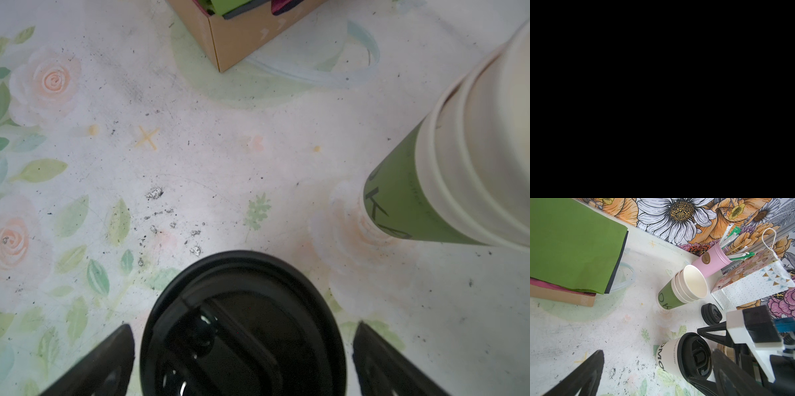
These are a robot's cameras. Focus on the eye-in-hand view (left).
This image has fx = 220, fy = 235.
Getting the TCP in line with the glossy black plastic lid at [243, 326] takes 0.1 centimeters right and 1.2 centimeters up.
